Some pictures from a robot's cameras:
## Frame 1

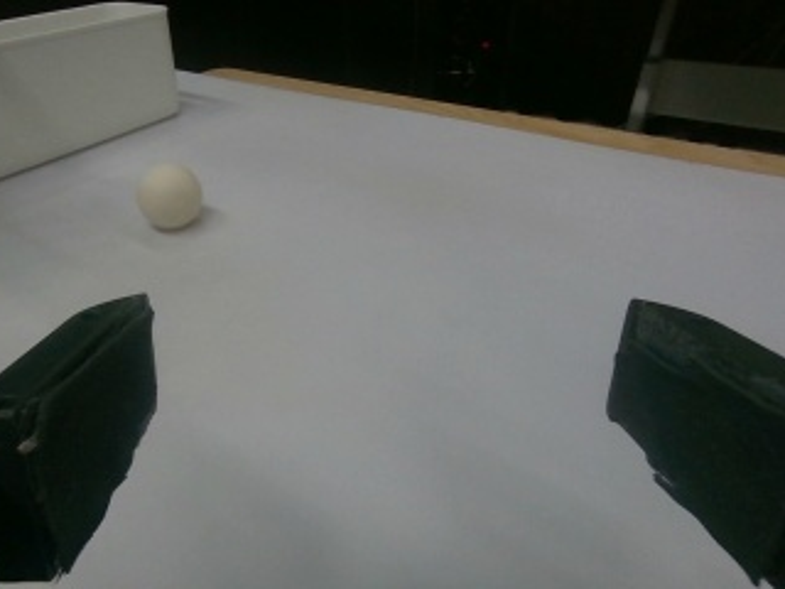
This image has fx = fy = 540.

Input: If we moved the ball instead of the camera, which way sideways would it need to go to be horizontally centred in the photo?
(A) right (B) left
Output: (A)
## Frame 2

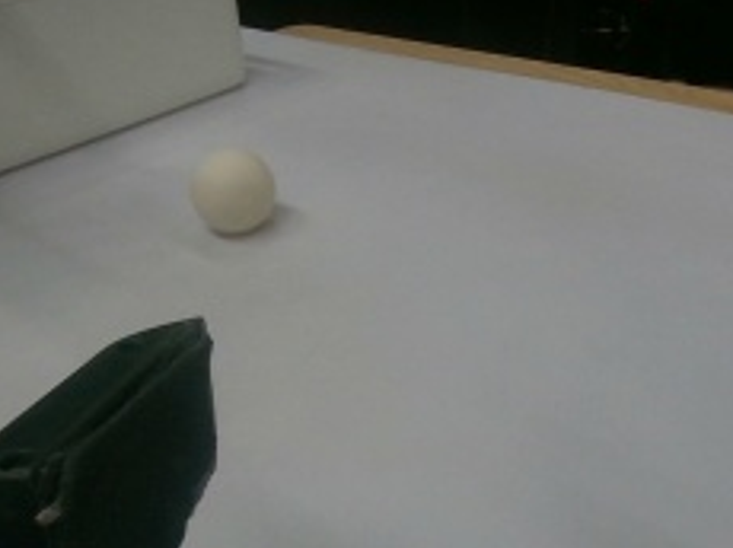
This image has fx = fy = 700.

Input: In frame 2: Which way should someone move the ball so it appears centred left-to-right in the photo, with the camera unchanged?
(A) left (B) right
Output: (B)
